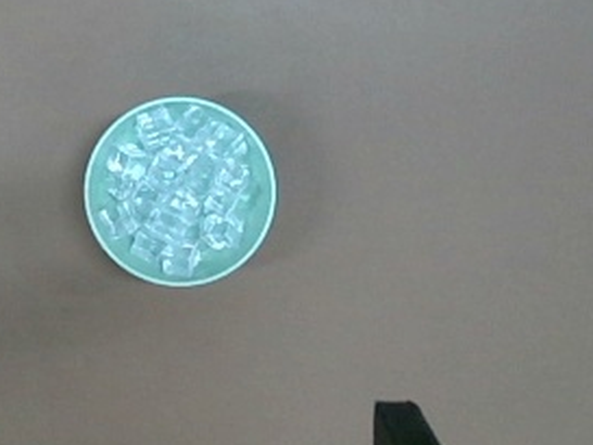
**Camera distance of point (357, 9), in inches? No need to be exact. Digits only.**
24

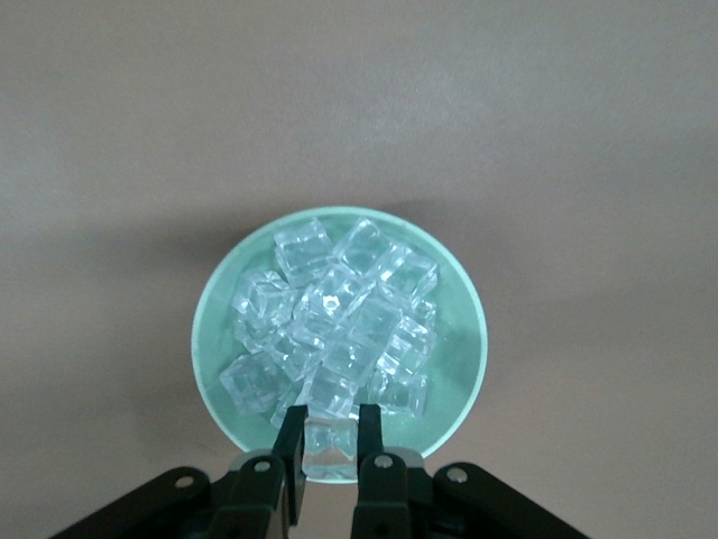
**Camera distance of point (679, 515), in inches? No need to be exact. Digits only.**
11

